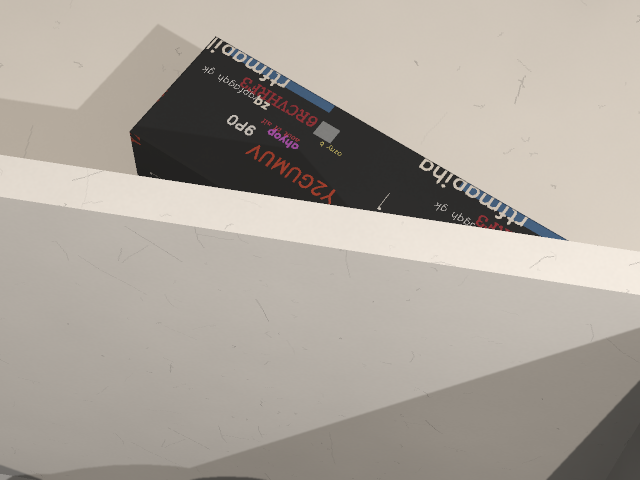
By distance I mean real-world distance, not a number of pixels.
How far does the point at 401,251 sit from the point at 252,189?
6.58 inches

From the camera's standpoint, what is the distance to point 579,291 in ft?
0.82

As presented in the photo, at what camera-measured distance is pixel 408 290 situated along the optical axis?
260 millimetres

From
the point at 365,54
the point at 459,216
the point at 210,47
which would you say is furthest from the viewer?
the point at 365,54

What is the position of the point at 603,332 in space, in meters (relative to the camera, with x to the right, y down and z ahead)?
(0.053, 0.017, 0.262)

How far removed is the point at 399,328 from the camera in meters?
0.28

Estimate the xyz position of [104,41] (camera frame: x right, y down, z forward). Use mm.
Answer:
(-74, -69, 481)

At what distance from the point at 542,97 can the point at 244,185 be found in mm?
119

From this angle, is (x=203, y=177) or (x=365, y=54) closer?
(x=203, y=177)

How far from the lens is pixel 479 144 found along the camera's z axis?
0.46 m

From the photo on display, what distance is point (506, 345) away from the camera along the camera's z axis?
0.899 feet

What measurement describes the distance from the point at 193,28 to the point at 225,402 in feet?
0.64

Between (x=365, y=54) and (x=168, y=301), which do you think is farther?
(x=365, y=54)

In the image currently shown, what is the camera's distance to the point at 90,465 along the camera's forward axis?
15.06 inches

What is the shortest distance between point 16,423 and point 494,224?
0.484 feet

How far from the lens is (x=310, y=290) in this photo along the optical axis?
10.52 inches

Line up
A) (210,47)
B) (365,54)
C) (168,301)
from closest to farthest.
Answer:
(168,301)
(210,47)
(365,54)

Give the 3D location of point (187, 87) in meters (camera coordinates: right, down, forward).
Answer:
(-0.041, -0.047, 0.430)

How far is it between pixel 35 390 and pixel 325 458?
7.3cm

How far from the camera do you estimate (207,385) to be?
318 millimetres

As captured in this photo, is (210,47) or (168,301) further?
(210,47)

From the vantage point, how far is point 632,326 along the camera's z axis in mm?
258

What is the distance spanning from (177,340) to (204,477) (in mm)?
88
